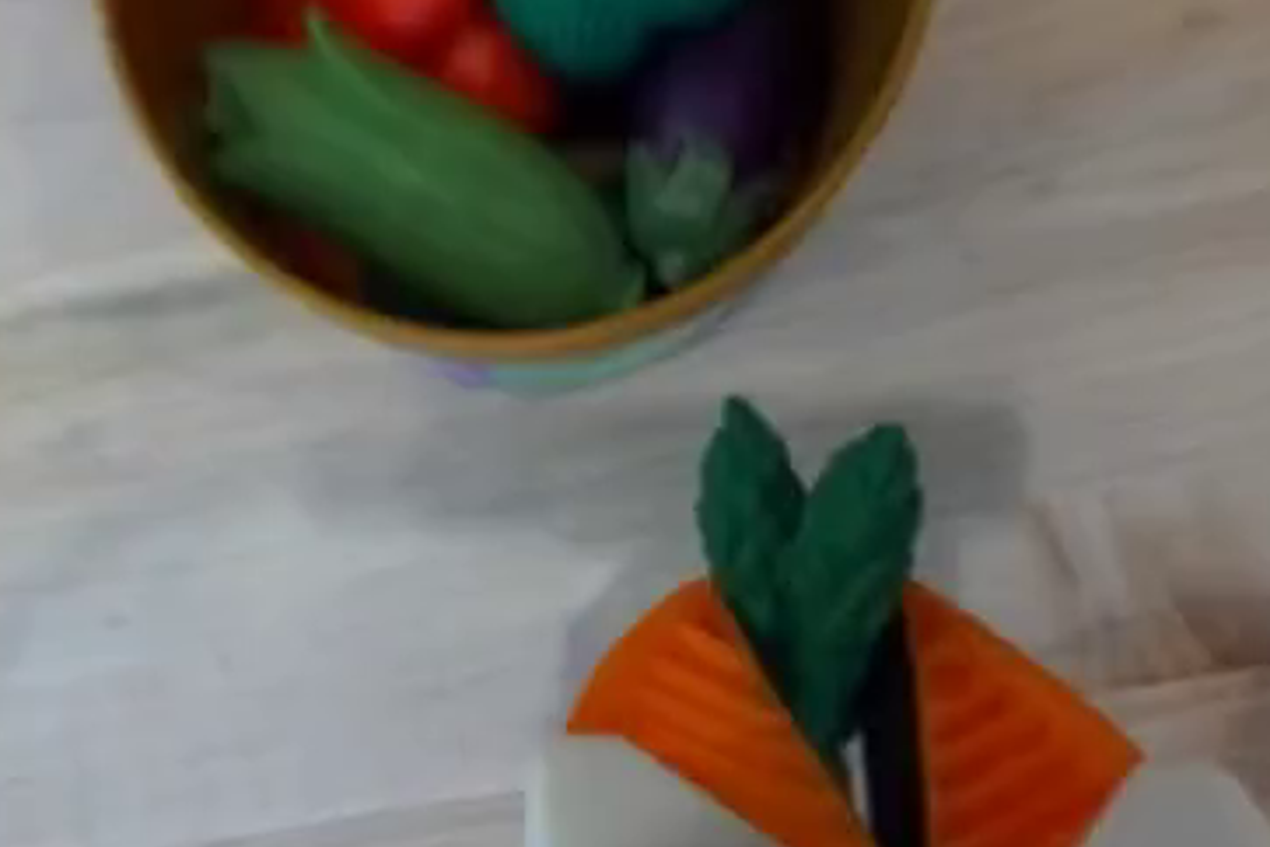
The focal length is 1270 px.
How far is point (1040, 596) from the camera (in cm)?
29.6
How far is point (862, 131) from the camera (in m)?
0.201
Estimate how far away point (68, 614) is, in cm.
32.1
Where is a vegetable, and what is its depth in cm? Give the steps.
Location: (376, 152)
Opposite edges: (374, 260), (466, 102)
Span in the image = sqrt((466 - 374)^2 + (260 - 102)^2) = 183 px
Physical span ≈ 3.4 cm
Depth = focal length * physical span / span in the image = 1270 * 3.4 / 183 = 23.6 cm
